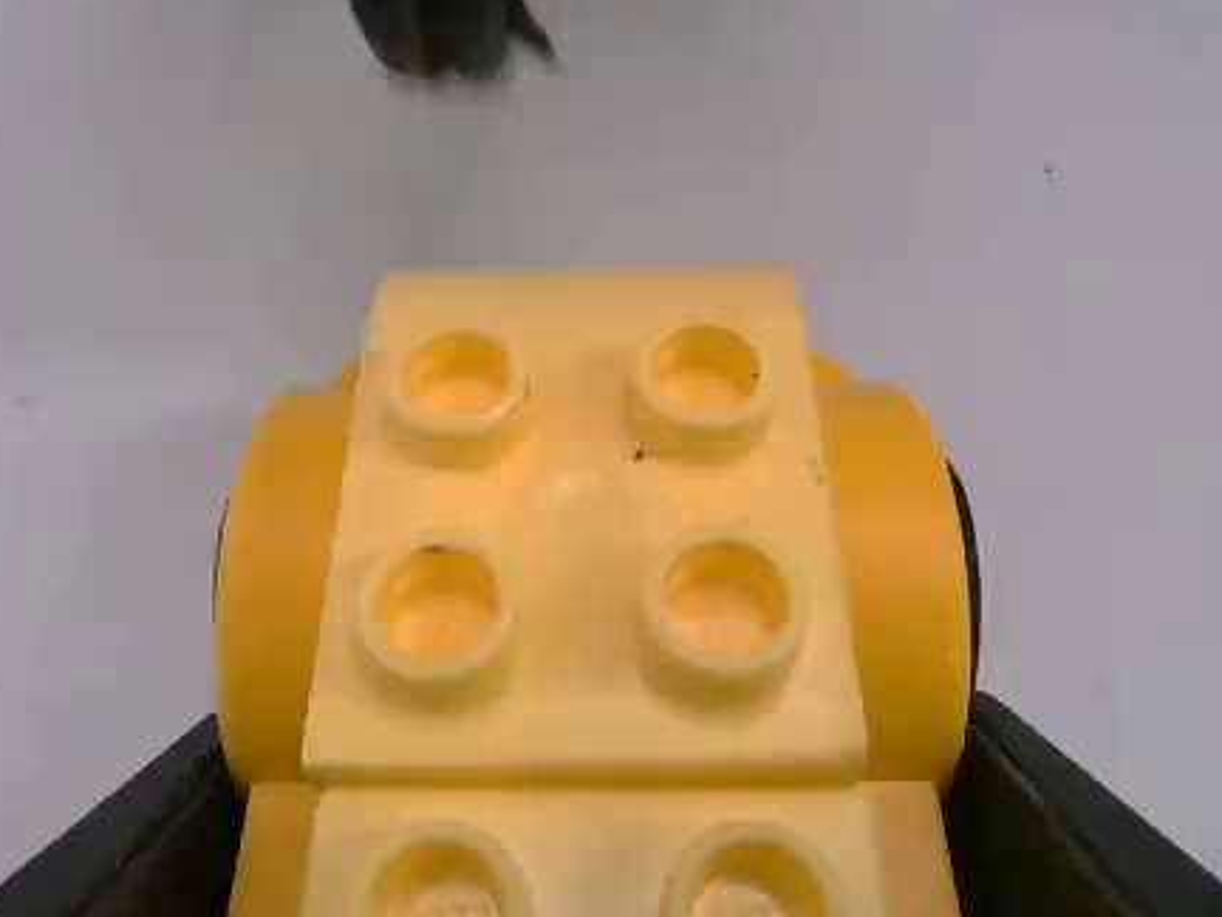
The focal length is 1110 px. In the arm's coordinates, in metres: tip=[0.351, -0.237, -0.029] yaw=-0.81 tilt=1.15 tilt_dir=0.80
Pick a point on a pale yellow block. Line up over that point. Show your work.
Pale yellow block: pixel (547, 462)
Going straight down, the gripper lands at: (598, 762)
Gap right in the picture ≈ -0.002 m
Gap up in the picture ≈ 0.010 m
Picture right, in the arm's axes = (cos(yaw), sin(yaw)) = (cos(-0.81), sin(-0.81)) = (0.689, -0.724)
Picture up, in the arm's axes = (-sin(yaw), cos(yaw)) = (0.724, 0.689)
Move = gap right × picture right + gap up × picture up = -0.002 × (0.689, -0.724) + 0.010 × (0.724, 0.689) = (0.006, 0.008) m
New position = tip + move = (0.351, -0.237) + (0.006, 0.008) = (0.357, -0.229) m
Length of the move = √(0.006² + 0.008²) = 0.010 m
Lined up already (within 0.02 m)? 0.010 < 0.02, so yes
